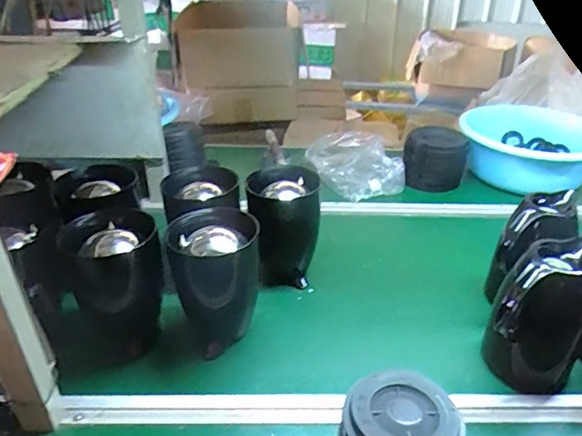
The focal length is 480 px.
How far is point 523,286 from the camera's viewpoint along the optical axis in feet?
1.957

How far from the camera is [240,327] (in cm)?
76.0

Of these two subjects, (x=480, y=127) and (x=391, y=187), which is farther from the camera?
(x=480, y=127)

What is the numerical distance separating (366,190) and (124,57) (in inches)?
23.36

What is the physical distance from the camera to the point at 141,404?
0.662 metres

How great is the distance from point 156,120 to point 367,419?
94.2 centimetres

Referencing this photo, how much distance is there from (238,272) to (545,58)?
1.662 meters

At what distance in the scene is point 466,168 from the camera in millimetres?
1222

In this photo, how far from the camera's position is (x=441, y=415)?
0.480 m

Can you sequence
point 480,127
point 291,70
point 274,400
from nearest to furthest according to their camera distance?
point 274,400
point 480,127
point 291,70

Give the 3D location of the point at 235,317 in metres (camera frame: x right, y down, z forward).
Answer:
(-0.085, 0.152, 0.752)

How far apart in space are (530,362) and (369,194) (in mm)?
587

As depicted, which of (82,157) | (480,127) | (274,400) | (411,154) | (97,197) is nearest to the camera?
(274,400)

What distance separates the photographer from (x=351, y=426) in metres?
0.474

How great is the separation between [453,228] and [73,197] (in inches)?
29.40

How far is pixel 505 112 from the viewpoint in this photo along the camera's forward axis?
4.448 ft

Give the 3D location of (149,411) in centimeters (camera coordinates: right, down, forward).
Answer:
(-18.5, 25.5, 65.2)

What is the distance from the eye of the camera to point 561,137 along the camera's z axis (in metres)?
1.395

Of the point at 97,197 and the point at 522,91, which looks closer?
the point at 97,197

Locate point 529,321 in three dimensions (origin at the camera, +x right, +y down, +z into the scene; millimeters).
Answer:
(325, 141, 637)

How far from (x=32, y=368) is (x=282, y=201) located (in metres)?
0.434

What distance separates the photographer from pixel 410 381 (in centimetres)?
51.8

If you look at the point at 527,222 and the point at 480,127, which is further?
the point at 480,127
